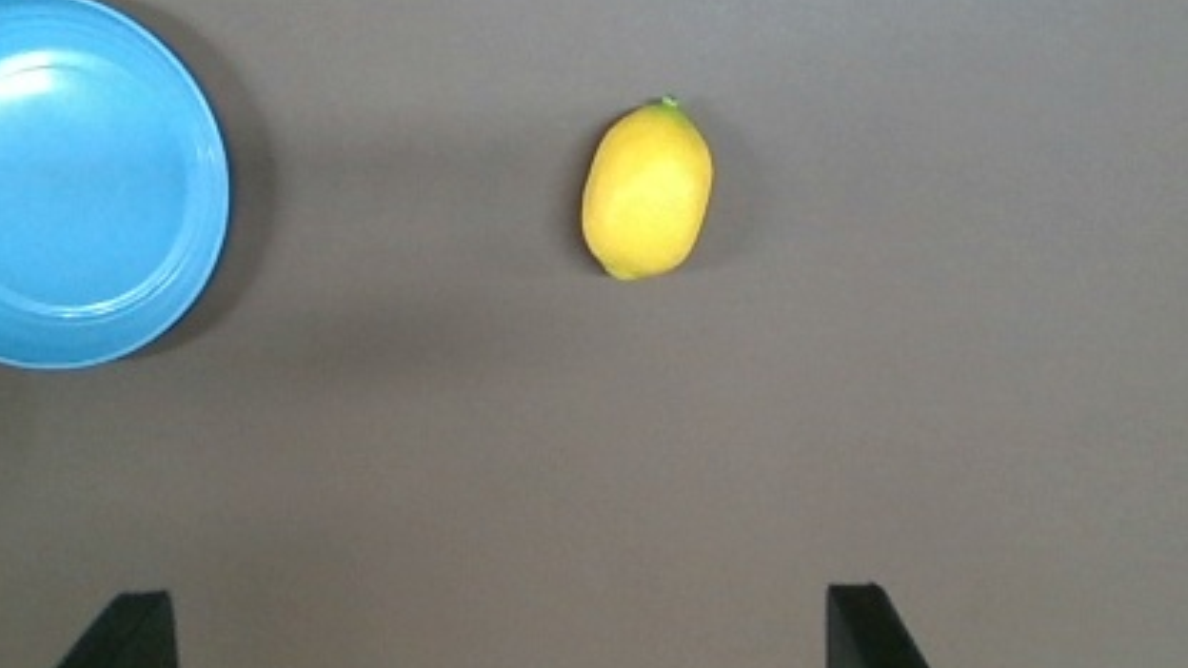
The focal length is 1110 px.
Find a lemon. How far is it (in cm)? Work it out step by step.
Pixel: (649, 169)
Edge pixels: (626, 277), (671, 97)
Apparent size = √((671 - 626)² + (277 - 97)²) = 186 px
Physical size ≈ 9.0 cm
Distance = focal length × physical size / apparent size = 1110 × 9.0 / 186 = 53.7 cm
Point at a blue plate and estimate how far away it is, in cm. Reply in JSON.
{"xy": [35, 167], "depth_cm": 58.2}
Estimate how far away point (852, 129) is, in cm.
58.2
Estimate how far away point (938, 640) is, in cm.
62.8
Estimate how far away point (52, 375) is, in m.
0.61
